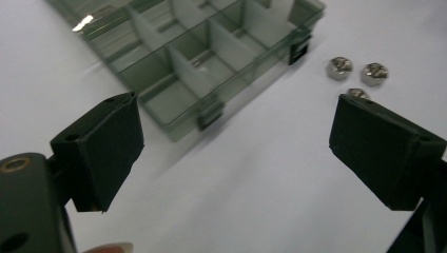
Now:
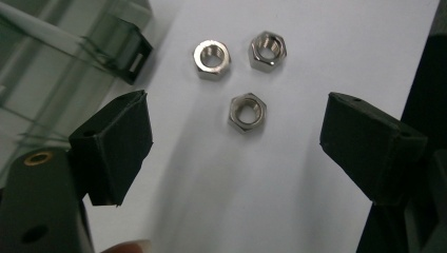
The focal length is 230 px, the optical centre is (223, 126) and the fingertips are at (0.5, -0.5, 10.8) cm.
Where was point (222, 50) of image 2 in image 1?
[349, 63]
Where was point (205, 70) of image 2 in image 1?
[336, 69]
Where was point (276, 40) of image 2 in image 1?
[381, 69]
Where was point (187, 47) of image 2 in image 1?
[324, 58]
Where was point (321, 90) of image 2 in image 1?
[403, 106]
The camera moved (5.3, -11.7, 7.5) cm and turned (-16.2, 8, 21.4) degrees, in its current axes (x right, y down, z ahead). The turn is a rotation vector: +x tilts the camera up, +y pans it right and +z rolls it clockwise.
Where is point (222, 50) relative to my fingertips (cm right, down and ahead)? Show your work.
In image 1: (349, 63)
Lens distortion: small
Without the rotation = (349, 63) rotated by (16.2, -8, -21.4) degrees = (280, -49)
Disparity in y = -49 - 50 = -99 px
Pixels from centre = -49 - 126 = -175 px
Depth = (focal length · move down - pixels from centre · move ahead) / disparity = (230 · (-11.7) - (-175) · 7.5) / (-99) = (-2691 - (-1312.5)) / (-99) = -1378.5 / (-99) = 13.9 cm
Right of the camera = (x - centre x) · depth / focal length = (222 - 223) · 13.9 / 230 = -0.1 cm
Down from the camera = (y - centre y) · depth / focal length = (50 - 126) · 13.9 / 230 = -4.6 cm
Offset = (right, down, depth) - fingertips = (-0.1, -4.6, 13.9) - (0.5, -0.5, 10.8) = (-0.6, -4.1, 3.1) cm
Between the fingers? no
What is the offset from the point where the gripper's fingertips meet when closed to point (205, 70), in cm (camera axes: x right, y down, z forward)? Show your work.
In image 1: (336, 69)
Lens distortion: small
Without the rotation = (336, 69) rotated by (16.2, -8, -21.4) degrees = (269, -38)
Disparity in y = -38 - 70 = -108 px
Pixels from centre = -38 - 126 = -164 px
Depth = (focal length · move down - pixels from centre · move ahead) / disparity = (230 · (-11.7) - (-164) · 7.5) / (-108) = (-2691 - (-1230)) / (-108) = -1461 / (-108) = 13.5 cm
Right of the camera = (x - centre x) · depth / focal length = (205 - 223) · 13.5 / 230 = -1.1 cm
Down from the camera = (y - centre y) · depth / focal length = (70 - 126) · 13.5 / 230 = -3.3 cm
Offset = (right, down, depth) - fingertips = (-1.1, -3.3, 13.5) - (0.5, -0.5, 10.8) = (-1.6, -2.8, 2.7) cm
Between the fingers? no
